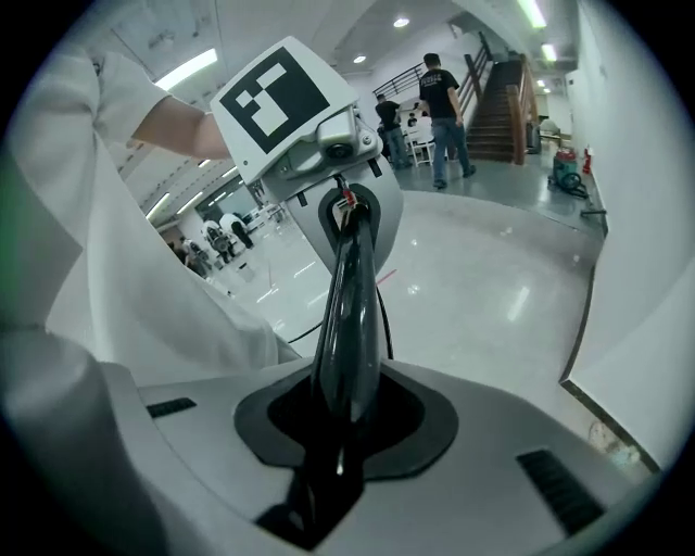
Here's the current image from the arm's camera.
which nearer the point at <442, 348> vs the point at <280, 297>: the point at <442, 348>
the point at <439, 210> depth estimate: 1.85 m
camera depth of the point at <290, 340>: 1.35 m
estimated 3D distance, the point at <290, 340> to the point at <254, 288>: 1.46 m
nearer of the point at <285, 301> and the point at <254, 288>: the point at <285, 301>
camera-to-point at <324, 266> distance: 2.01 m
